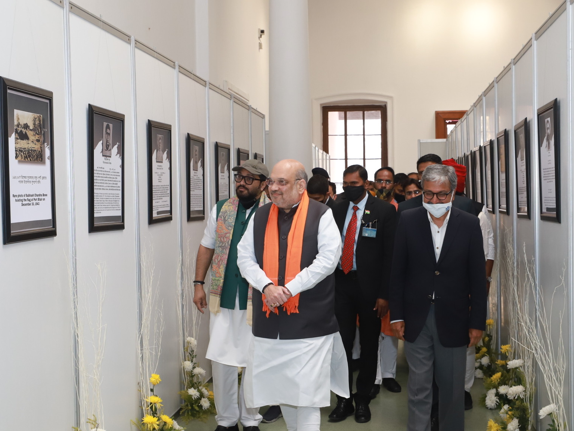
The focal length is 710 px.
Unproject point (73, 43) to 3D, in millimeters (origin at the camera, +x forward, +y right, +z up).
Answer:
(3410, -1016, 821)

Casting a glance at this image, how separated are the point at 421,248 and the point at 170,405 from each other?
209cm

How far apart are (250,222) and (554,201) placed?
159 centimetres

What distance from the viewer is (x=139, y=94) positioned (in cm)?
421

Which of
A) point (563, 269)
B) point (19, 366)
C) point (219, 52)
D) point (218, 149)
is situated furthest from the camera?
point (219, 52)

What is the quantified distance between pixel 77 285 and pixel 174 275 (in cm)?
149

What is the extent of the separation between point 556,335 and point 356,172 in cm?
188

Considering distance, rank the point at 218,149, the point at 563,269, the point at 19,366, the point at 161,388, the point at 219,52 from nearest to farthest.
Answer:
the point at 19,366 < the point at 563,269 < the point at 161,388 < the point at 218,149 < the point at 219,52

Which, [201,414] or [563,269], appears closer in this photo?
[563,269]

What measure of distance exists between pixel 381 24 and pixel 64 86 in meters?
14.4

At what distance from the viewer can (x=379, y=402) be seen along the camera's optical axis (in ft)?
17.1

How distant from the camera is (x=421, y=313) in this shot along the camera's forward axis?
3.70 meters

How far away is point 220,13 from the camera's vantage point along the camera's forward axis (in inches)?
381

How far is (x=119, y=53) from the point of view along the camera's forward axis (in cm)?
396

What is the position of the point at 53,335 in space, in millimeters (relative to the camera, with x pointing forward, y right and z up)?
(3151, -1023, -525)

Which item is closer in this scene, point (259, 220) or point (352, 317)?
point (259, 220)

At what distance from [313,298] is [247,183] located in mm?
1024

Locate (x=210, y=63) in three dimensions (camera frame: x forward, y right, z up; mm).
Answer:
(8889, -955, 1899)

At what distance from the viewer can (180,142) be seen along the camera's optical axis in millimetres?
4961

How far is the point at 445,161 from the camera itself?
18.4 ft

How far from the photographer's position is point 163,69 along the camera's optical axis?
15.3ft

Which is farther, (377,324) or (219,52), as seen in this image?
(219,52)

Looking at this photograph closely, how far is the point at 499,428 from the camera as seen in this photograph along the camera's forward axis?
430 cm
